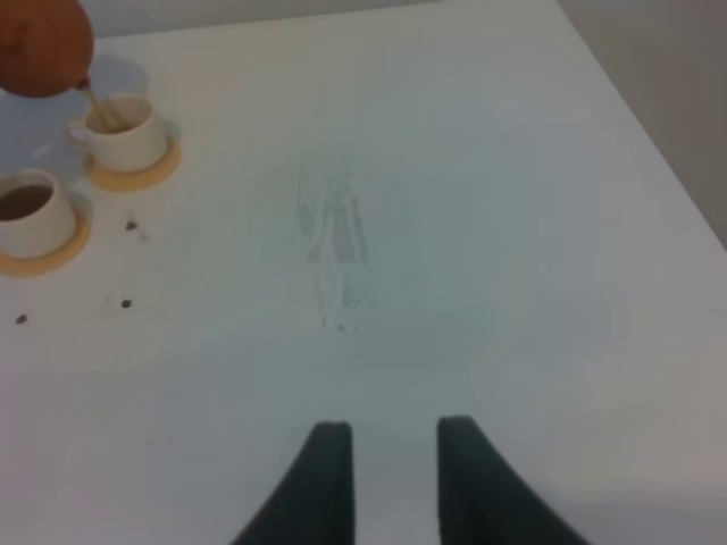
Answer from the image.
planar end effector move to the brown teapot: 19.4 cm left, 5.0 cm up.
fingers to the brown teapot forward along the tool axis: 34.6 cm.
